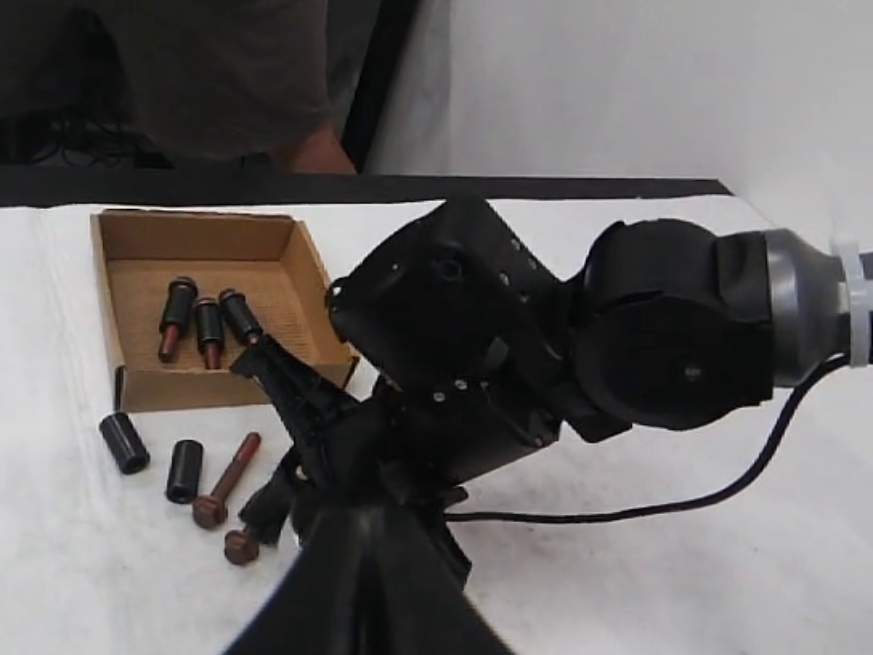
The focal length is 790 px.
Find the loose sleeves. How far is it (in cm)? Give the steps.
Position in the image: (124, 442)
Opposite edges: (110, 414), (138, 470)
Apparent size = √((138 − 110)² + (470 − 414)²) = 63 px
Physical size ≈ 3.7 cm
Distance = focal length × physical size / apparent size = 790 × 3.7 / 63 = 46.4 cm
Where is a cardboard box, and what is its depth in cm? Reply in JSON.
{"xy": [191, 243], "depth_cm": 58.9}
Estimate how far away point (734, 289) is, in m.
0.284
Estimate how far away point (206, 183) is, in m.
0.681
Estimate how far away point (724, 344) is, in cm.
28.2
